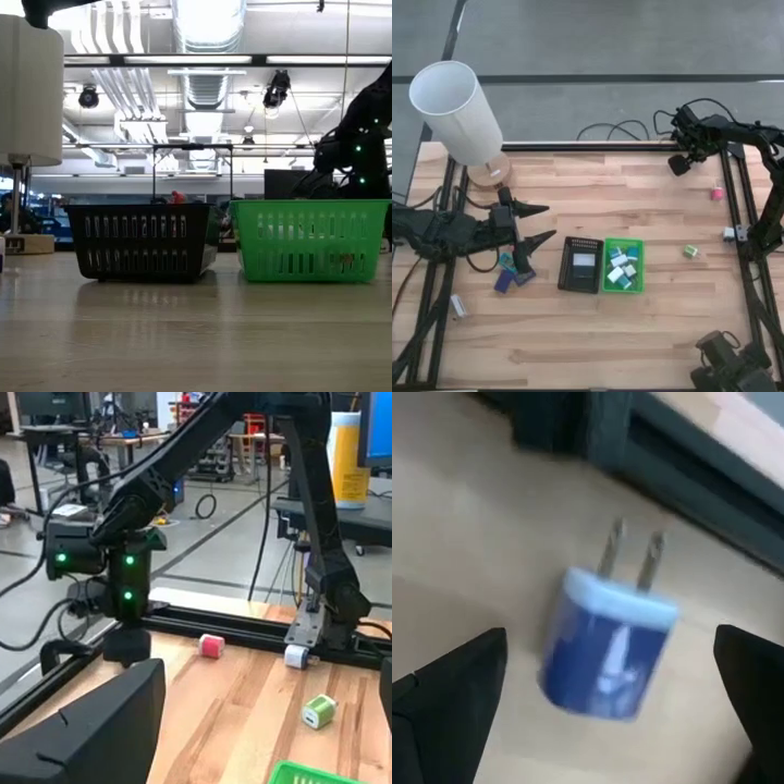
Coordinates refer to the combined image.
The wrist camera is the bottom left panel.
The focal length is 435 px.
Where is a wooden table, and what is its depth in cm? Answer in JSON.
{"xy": [232, 708], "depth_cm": 58.6}
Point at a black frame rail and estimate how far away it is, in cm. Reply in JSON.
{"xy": [220, 620], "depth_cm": 79.1}
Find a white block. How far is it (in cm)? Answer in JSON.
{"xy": [297, 657], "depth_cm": 66.4}
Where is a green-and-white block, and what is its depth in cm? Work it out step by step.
Location: (320, 711)
Edge pixels: (303, 722), (335, 701)
Apparent span = √((335 - 303)² + (722 - 701)²) = 38 px
Physical span ≈ 4.8 cm
Depth = focal length × physical span / apparent span = 435 × 4.8 / 38 = 54.9 cm
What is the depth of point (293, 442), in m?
0.565
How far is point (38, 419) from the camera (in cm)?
390.4
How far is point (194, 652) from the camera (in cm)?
71.7
